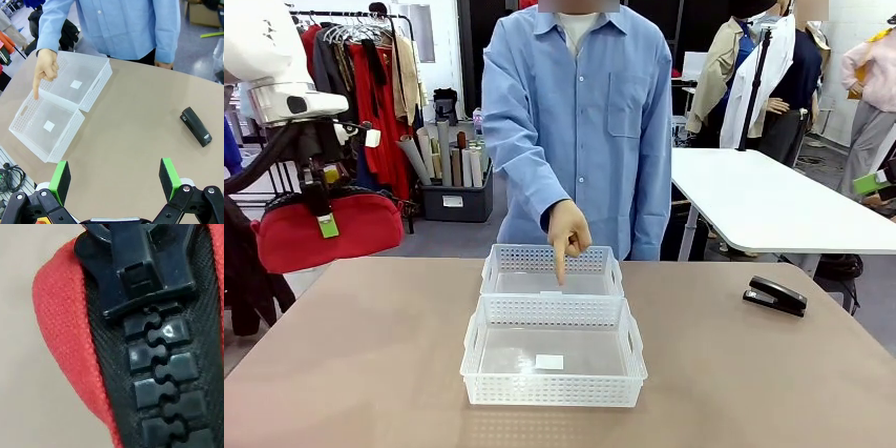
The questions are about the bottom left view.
> What's the range from the camera to the spot at pixel 46,385? I need it in cm.
The depth is 37.6 centimetres.
> What's the range from the camera to the slider at 128,241? I need it in cm.
The depth is 8.4 centimetres.
> What's the range from the camera to the spot at pixel 196,267? I need it in cm.
The depth is 8.4 centimetres.
> What's the range from the camera to the spot at pixel 162,388? I need it in cm.
The depth is 7.6 centimetres.
> What's the range from the camera to the spot at pixel 189,439? I need it in cm.
The depth is 7.4 centimetres.
